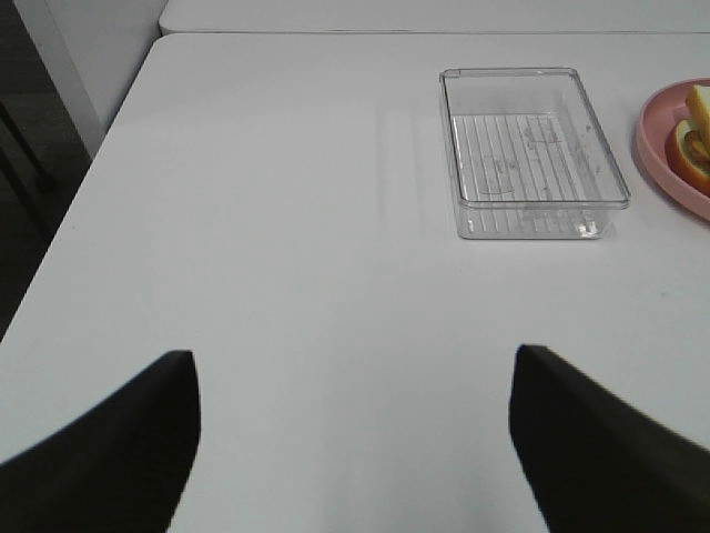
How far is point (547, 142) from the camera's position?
549 millimetres

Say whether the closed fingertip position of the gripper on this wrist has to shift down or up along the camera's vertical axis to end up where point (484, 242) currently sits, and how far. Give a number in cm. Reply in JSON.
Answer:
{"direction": "up", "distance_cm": 3.1}

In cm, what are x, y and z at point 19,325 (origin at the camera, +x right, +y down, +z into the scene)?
(-25.1, 6.3, 41.6)

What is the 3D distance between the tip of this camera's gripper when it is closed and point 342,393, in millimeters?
267

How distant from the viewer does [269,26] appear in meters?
0.699

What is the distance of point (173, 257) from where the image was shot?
458 mm

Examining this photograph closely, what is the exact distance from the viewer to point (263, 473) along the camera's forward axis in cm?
34.4

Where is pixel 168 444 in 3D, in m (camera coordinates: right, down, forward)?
(-0.034, 0.037, 0.102)

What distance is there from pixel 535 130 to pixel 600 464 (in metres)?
0.522

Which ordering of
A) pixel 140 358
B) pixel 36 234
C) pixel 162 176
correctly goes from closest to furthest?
pixel 140 358, pixel 162 176, pixel 36 234

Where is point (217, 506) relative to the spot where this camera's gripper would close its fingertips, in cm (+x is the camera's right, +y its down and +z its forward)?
(-8.1, 12.7, 21.1)

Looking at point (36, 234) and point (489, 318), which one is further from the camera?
point (36, 234)

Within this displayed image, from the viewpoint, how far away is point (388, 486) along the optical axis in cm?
33.8

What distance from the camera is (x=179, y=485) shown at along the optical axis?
0.108 meters

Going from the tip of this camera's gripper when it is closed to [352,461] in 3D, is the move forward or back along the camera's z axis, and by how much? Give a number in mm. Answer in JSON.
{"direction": "forward", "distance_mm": 228}

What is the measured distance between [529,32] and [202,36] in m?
0.405

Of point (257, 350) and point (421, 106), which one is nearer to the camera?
point (257, 350)

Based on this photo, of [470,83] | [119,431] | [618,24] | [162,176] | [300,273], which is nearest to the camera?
[119,431]

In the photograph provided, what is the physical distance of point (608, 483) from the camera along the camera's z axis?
8.1cm

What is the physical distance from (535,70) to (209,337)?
399 mm

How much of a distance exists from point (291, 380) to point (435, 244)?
0.168 m

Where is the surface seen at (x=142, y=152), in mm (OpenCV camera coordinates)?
(-208, -88, 544)

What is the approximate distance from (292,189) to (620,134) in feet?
1.098

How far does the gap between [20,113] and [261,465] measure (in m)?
2.115

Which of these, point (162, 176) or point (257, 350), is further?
point (162, 176)

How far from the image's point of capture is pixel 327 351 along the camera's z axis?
399mm

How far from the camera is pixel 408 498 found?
1.096 ft
